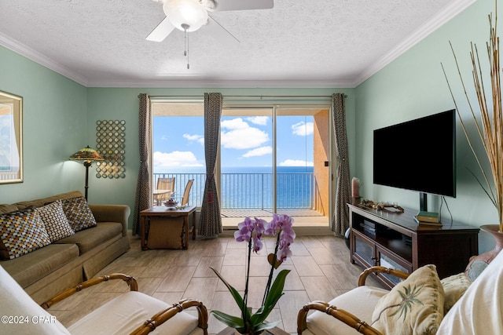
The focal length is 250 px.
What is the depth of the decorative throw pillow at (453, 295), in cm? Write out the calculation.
Edges: (471, 282), (444, 312)
Real size ≈ 17.5 cm
Size in pixels = √((471 - 444)² + (312 - 282)²) = 40 px
Distance from the camera = focal length · real size / size in pixels = 250 · 17.5 / 40 = 109.4 cm
